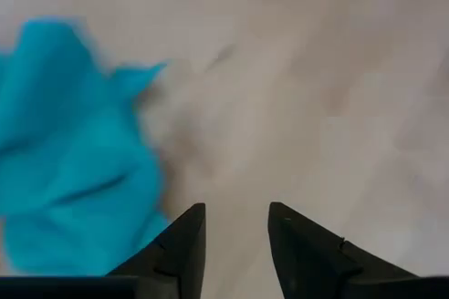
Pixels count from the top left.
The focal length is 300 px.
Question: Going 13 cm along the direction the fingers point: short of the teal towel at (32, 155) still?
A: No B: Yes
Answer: A

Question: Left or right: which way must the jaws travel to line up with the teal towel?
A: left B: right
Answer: A

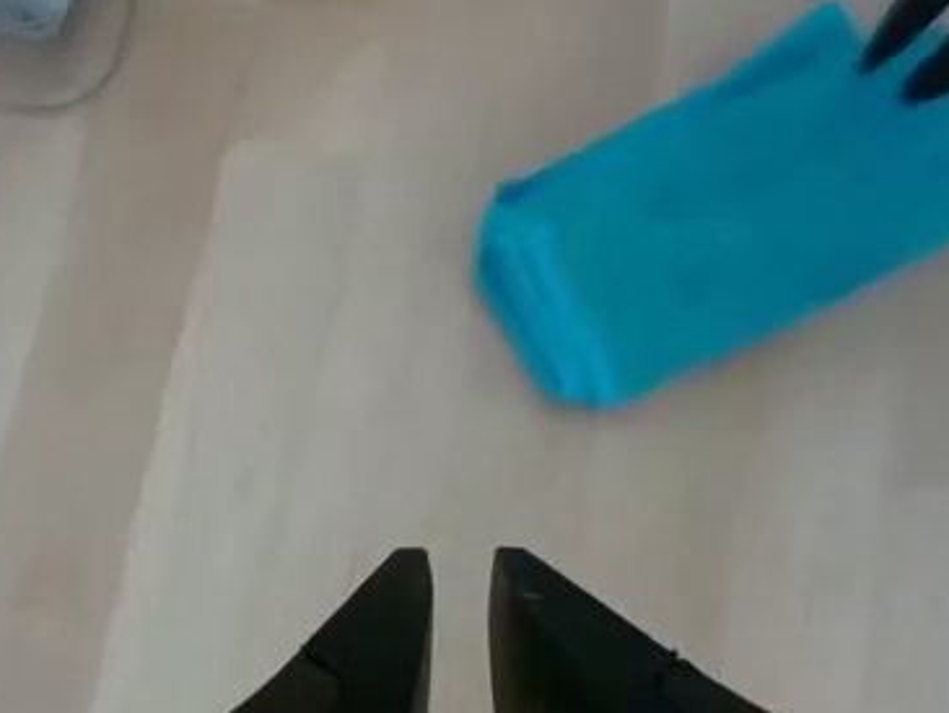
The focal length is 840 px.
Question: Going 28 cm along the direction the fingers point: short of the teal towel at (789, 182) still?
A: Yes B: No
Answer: B

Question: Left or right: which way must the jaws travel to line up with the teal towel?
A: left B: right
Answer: B

